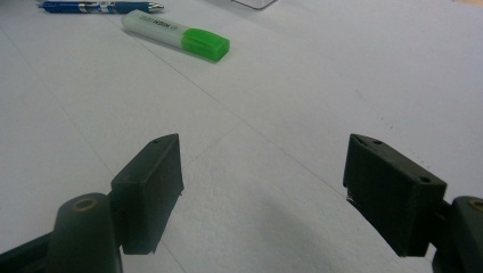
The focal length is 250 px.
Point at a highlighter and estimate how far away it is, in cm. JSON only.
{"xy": [196, 41], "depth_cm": 22.5}
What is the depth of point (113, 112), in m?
0.195
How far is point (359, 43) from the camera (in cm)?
24.1
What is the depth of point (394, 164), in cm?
7.5
